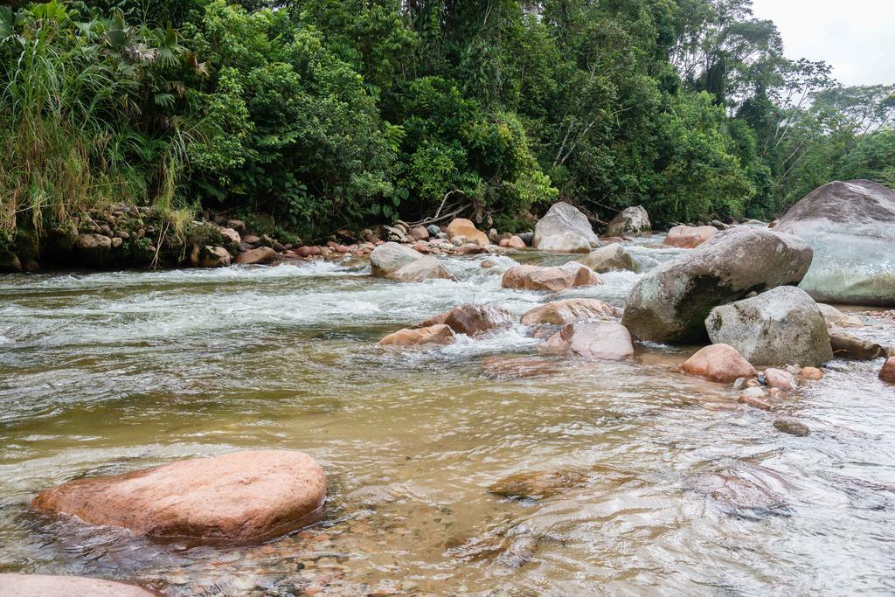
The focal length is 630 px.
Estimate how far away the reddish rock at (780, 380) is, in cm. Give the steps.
Edges: (763, 375), (797, 384)
True size ≈ 20.6 cm
Apparent size = √((797 - 763)² + (384 - 375)²) = 35 px
Depth = focal length × true size / apparent size = 630 × 20.6 / 35 = 370.8 cm
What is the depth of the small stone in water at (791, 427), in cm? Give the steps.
Edges: (773, 422), (810, 432)
True size ≈ 18.2 cm
Apparent size = √((810 - 773)² + (432 - 422)²) = 38 px
Depth = focal length × true size / apparent size = 630 × 18.2 / 38 = 301.7 cm
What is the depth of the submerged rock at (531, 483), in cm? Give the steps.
Edges: (488, 488), (585, 481)
True size ≈ 35.8 cm
Apparent size = √((585 - 488)² + (488 - 481)²) = 97 px
Depth = focal length × true size / apparent size = 630 × 35.8 / 97 = 232.5 cm
